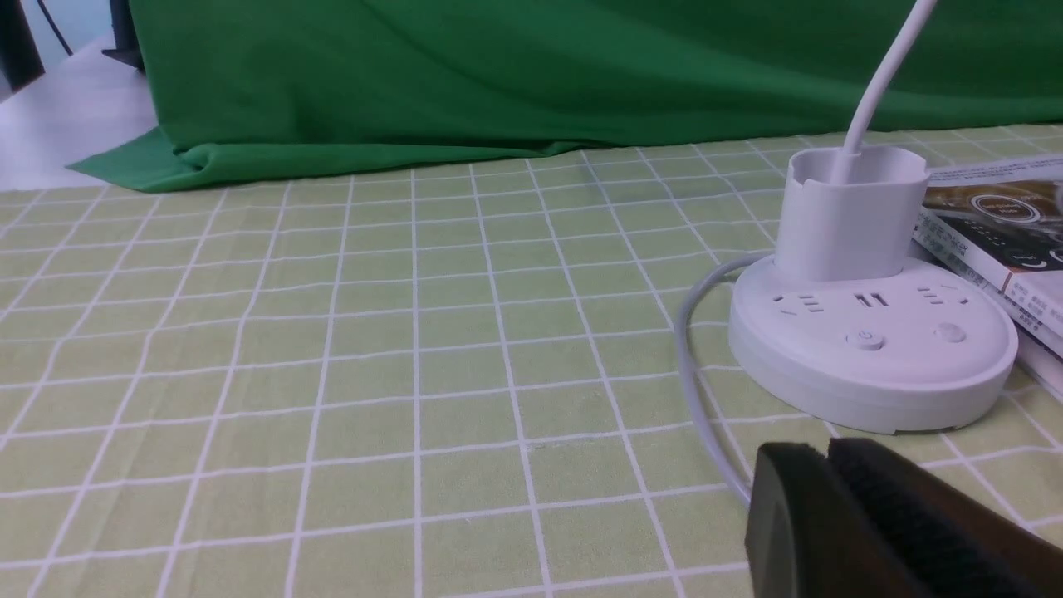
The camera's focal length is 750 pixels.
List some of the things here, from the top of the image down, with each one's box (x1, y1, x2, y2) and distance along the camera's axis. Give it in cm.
- green cloth: [71, 0, 1063, 192], 58.7 cm
- white desk lamp: [675, 0, 1018, 505], 36.2 cm
- book: [914, 155, 1063, 398], 43.3 cm

